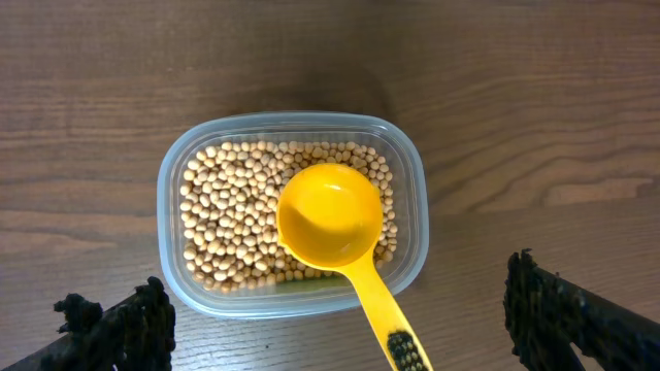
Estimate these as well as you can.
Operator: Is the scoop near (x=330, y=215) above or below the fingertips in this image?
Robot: The scoop near (x=330, y=215) appears above the fingertips in the image.
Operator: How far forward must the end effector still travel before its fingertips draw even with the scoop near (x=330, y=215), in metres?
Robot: 0.112m in the pointing direction.
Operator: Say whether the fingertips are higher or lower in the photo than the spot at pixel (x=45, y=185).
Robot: In the photo, the fingertips appear lower than the spot at pixel (x=45, y=185).
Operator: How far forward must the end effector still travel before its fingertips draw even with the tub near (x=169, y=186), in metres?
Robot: 0.101m in the pointing direction.
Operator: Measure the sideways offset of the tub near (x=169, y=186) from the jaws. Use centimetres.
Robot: 9.1cm left.
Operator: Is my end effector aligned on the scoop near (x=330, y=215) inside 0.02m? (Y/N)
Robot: N
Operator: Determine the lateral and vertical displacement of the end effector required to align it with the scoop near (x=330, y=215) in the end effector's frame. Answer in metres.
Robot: Move the gripper 0.002m right and 0.035m down.
